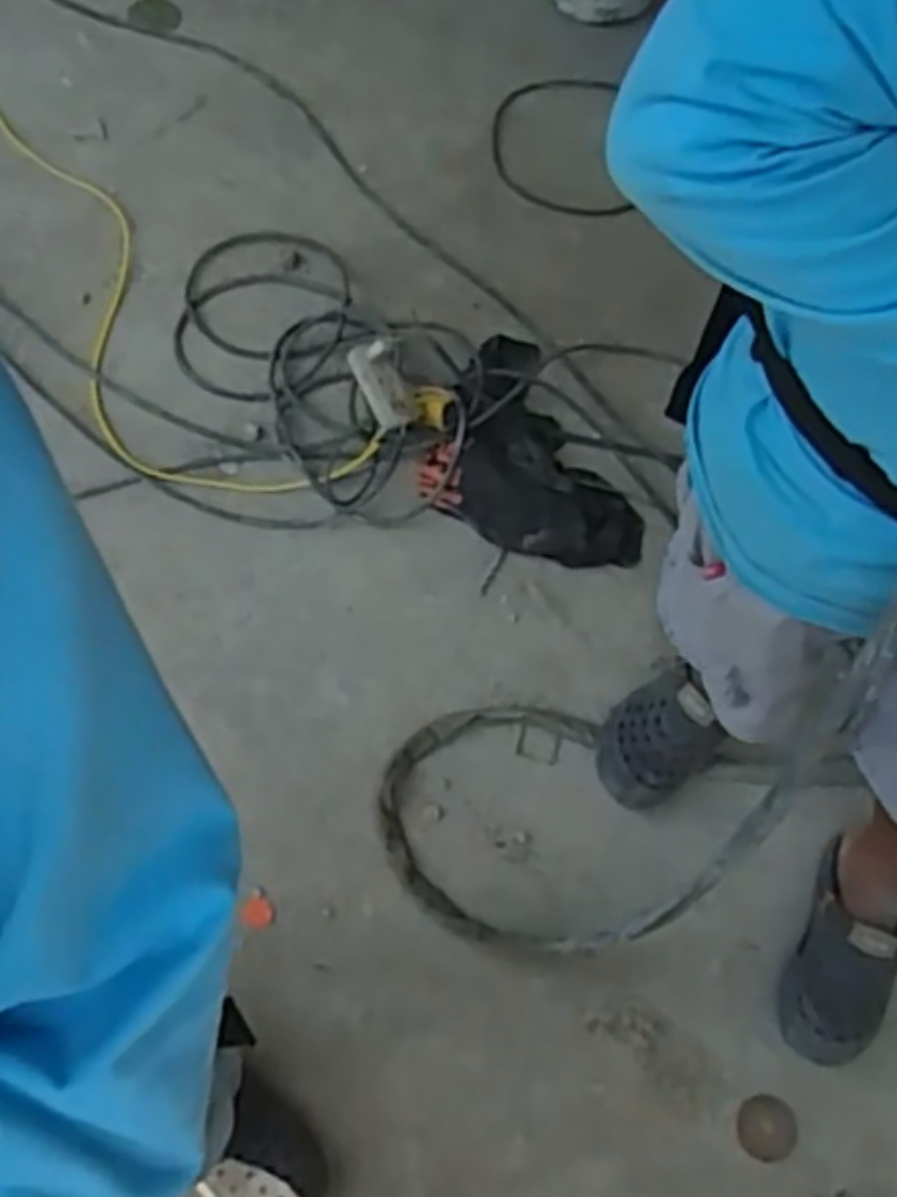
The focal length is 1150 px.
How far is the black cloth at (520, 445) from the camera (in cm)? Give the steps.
Opposite edges: (489, 338), (629, 569)
Physical span ≈ 39.2 cm
Span in pixels = √((629 − 489)² + (569 − 338)²) = 270 px
Depth = focal length × physical span / span in pixels = 1150 × 39.2 / 270 = 167.0 cm
